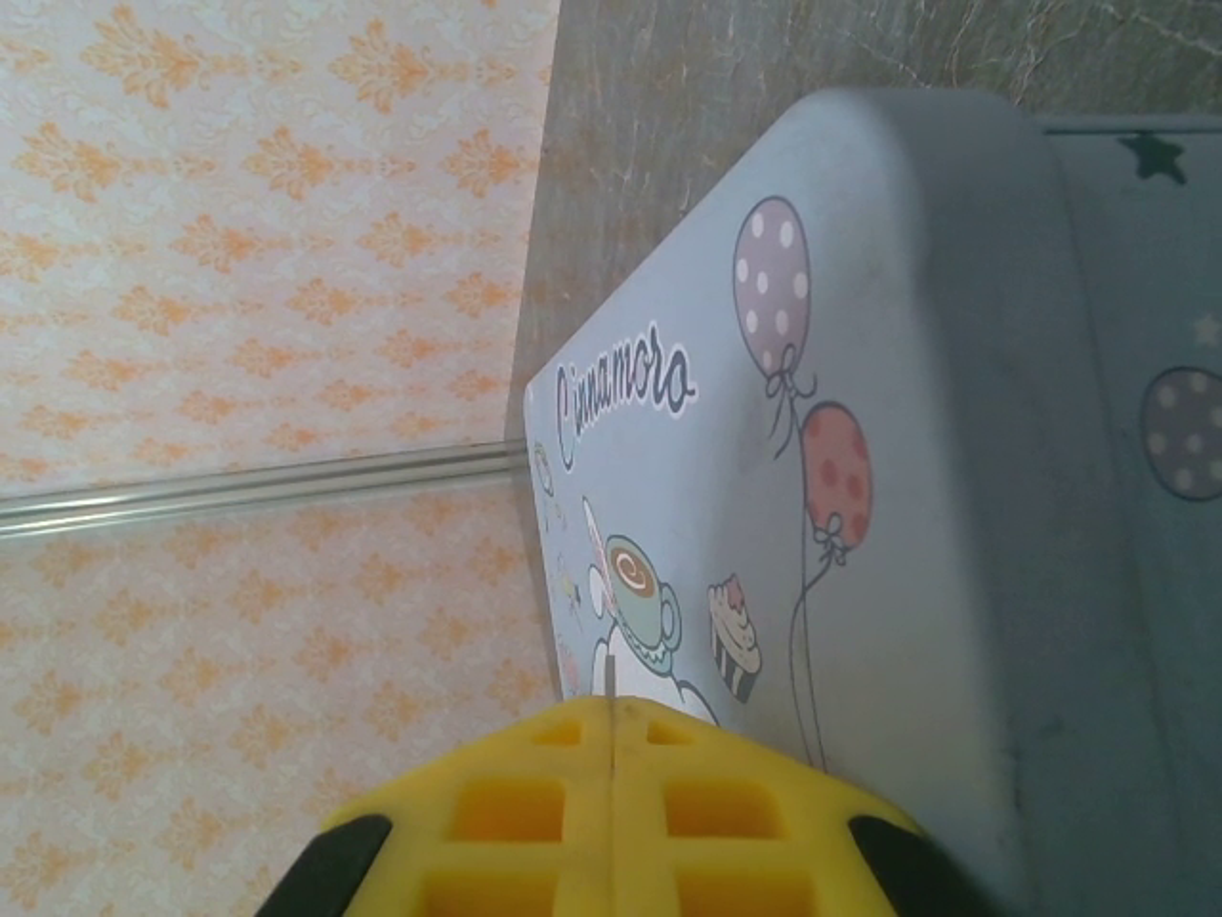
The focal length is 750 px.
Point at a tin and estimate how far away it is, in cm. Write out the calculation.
Pixel: (860, 478)
Endpoints: (873, 92), (873, 789)
Size in the image = 789 - 92 = 697 px
True size ~ 6.1 cm
Depth = focal length * true size / size in the image = 750 * 6.1 / 697 = 6.6 cm
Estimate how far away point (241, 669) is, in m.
0.741
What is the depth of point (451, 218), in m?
0.553
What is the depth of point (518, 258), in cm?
60.5
